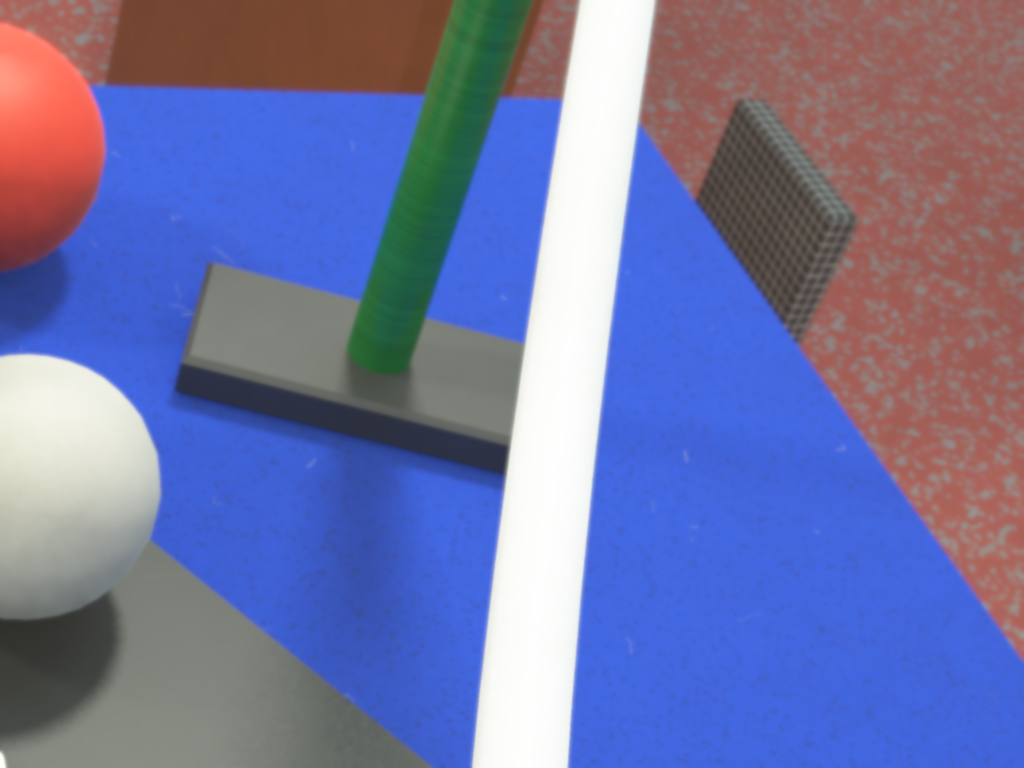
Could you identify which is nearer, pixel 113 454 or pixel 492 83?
pixel 113 454

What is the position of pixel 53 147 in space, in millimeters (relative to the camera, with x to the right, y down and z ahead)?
(-132, -68, 617)

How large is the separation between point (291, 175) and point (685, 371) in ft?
0.50

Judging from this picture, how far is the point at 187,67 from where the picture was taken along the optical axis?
6.332 ft

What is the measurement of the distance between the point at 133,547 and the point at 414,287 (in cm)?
13.6

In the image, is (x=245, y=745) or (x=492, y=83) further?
(x=492, y=83)

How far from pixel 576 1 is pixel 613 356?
7.232 feet

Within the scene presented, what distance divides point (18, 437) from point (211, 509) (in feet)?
0.33

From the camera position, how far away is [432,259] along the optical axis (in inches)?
24.60

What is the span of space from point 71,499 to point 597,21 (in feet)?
0.71

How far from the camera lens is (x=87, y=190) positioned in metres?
0.64

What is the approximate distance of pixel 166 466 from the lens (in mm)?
613

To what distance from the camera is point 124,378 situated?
637mm

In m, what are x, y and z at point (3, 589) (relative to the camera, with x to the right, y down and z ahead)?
(-0.123, 0.050, 0.517)

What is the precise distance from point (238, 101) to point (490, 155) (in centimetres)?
9.5

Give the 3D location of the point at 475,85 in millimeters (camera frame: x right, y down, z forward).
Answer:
(-10, -82, 587)

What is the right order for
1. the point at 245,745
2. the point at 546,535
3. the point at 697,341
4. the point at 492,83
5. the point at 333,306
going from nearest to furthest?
the point at 546,535, the point at 245,745, the point at 492,83, the point at 333,306, the point at 697,341

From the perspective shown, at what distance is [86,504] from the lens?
1.688ft

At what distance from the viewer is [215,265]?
2.189 feet

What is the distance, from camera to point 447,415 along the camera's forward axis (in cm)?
64.3

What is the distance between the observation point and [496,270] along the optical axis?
737 millimetres

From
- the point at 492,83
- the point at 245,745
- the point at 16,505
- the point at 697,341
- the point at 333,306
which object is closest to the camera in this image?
the point at 16,505

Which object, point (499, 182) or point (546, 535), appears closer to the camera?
point (546, 535)
